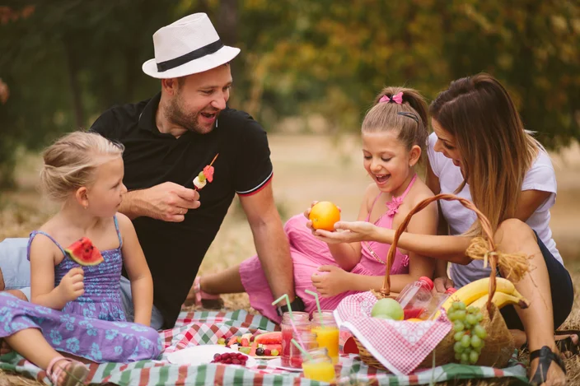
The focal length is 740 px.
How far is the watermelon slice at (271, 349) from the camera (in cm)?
425.8
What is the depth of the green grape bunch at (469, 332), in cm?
347.3
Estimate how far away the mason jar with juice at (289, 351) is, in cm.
386.5
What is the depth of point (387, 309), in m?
3.674
